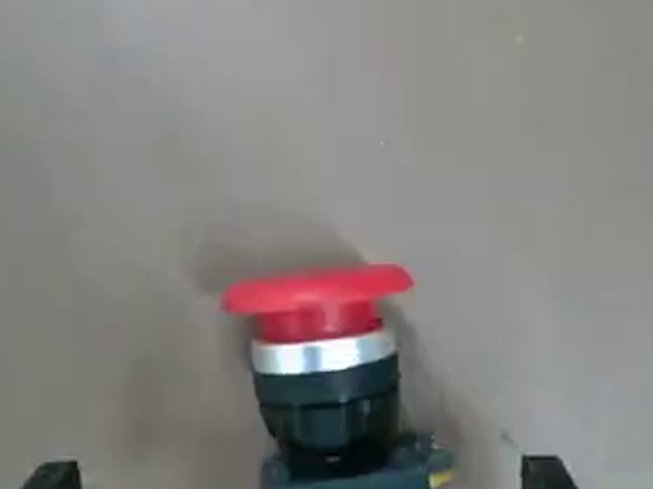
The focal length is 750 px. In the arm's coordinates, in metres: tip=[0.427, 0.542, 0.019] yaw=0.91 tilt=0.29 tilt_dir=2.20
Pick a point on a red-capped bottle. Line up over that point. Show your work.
Red-capped bottle: pixel (324, 395)
Going straight down, the gripper lands at: (308, 464)
Gap right in the picture ≈ 0.003 m
Gap up in the picture ≈ 0.016 m
Picture right, in the arm's axes = (cos(yaw), sin(yaw)) = (cos(0.91), sin(0.91)) = (0.614, 0.790)
Picture up, in the arm's axes = (-sin(yaw), cos(yaw)) = (-0.790, 0.614)
Move = gap right × picture right + gap up × picture up = 0.003 × (0.614, 0.790) + 0.016 × (-0.790, 0.614) = (-0.011, 0.012) m
New position = tip + move = (0.427, 0.542) + (-0.011, 0.012) = (0.416, 0.554) m
Length of the move = √((-0.011)² + 0.012²) = 0.016 m
Lined up to begin with (within 0.02 m)? 0.016 < 0.02, so yes
